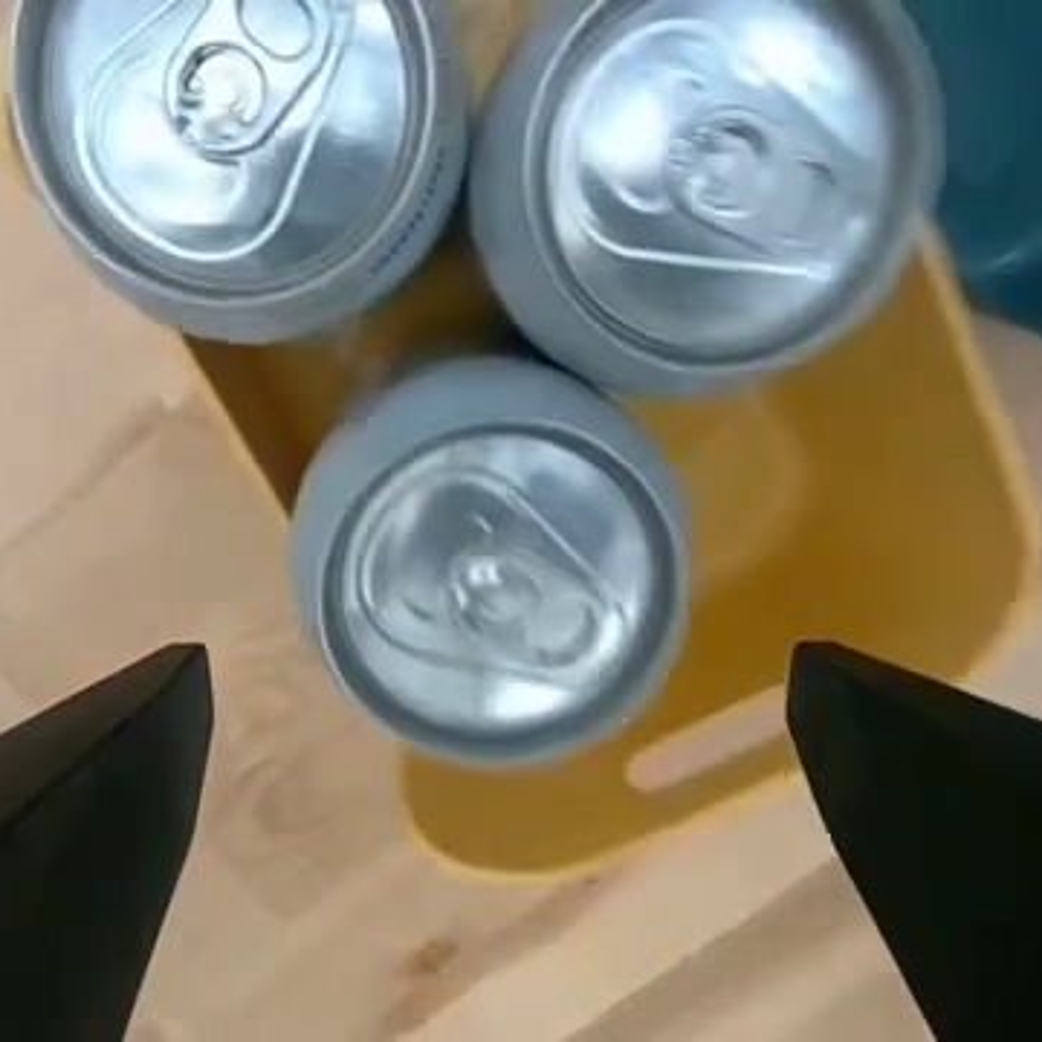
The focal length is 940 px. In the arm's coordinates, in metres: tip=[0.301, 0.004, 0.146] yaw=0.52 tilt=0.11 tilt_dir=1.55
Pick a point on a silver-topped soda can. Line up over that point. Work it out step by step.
Silver-topped soda can: at (244, 125)
Going straight down, the gripper lands at: (479, 607)
Gap right in the image ≈ -0.031 m
Gap up in the image ≈ 0.067 m
Image right, in the arm's axes = (cos(yaw), sin(yaw)) = (cos(0.52), sin(0.52)) = (0.868, 0.497)
Image up, in the arm's axes = (-sin(yaw), cos(yaw)) = (-0.497, 0.868)
Move = gap right × image right + gap up × image up = -0.031 × (0.868, 0.497) + 0.067 × (-0.497, 0.868) = (-0.060, 0.043) m
New position = tip + move = (0.301, 0.004) + (-0.060, 0.043) = (0.241, 0.047) m
Distance to move = √((-0.060)² + 0.043²) = 0.074 m
Lined up before moving (within 0.02 m)? 0.074 ≥ 0.02, so no
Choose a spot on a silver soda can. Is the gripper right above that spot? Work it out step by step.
Silver soda can: at (487, 519)
Going straight down, the gripper lands at: (479, 607)
Gap right in the image ≈ 0.002 m
Gap up in the image ≈ 0.013 m
Image right, in the arm's axes = (cos(yaw), sin(yaw)) = (cos(0.52), sin(0.52)) = (0.868, 0.497)
Image up, in the arm's axes = (-sin(yaw), cos(yaw)) = (-0.497, 0.868)
Move = gap right × image right + gap up × image up = 0.002 × (0.868, 0.497) + 0.013 × (-0.497, 0.868) = (-0.005, 0.012) m
New position = tip + move = (0.301, 0.004) + (-0.005, 0.012) = (0.296, 0.016) m
Distance to move = √((-0.005)² + 0.012²) = 0.013 m
Lined up (within 0.02 m)? 0.013 < 0.02, so yes
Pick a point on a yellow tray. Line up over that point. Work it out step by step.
Yellow tray: at (849, 464)
Going straight down, the gripper lands at: (479, 607)
Gap right in the image ≈ 0.104 m
Gap up in the image ≈ 0.004 m
Image right, in the arm's axes = (cos(yaw), sin(yaw)) = (cos(0.52), sin(0.52)) = (0.868, 0.497)
Image up, in the arm's axes = (-sin(yaw), cos(yaw)) = (-0.497, 0.868)
Move = gap right × image right + gap up × image up = 0.104 × (0.868, 0.497) + 0.004 × (-0.497, 0.868) = (0.088, 0.055) m
New position = tip + move = (0.301, 0.004) + (0.088, 0.055) = (0.389, 0.059) m
Distance to move = √(0.088² + 0.055²) = 0.104 m
Lined up before moving (within 0.02 m)? 0.104 ≥ 0.02, so no
